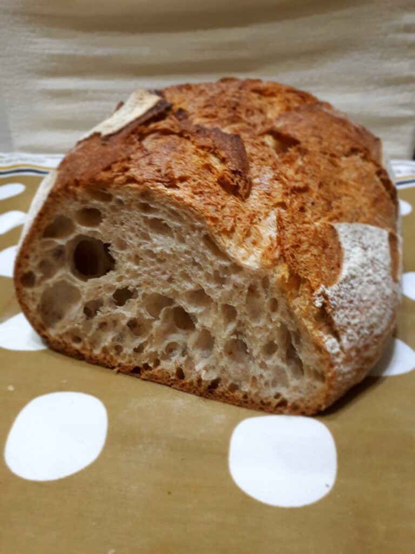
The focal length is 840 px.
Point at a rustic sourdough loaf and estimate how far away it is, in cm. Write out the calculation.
Position in the image: (219, 245)
Edge pixels: (22, 233), (399, 258)
Size in pixels = sqrt((399 - 22)^2 + (258 - 233)^2) = 378 px
Physical size: about 20.0 cm
Depth = focal length * physical size / size in pixels = 840 * 20.0 / 378 = 44.4 cm
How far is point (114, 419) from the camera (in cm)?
44.4
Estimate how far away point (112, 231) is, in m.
0.44
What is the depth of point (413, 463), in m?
0.42
